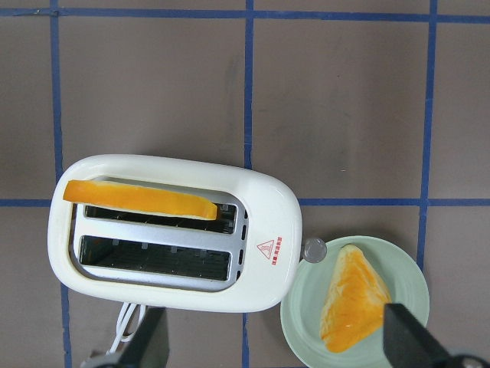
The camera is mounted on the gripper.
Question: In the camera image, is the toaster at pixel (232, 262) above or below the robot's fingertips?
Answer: Above.

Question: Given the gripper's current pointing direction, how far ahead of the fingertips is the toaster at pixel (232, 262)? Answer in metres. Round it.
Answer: 0.15 m.

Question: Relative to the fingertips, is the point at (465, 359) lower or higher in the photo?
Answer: Lower.

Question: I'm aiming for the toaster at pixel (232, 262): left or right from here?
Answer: Left.

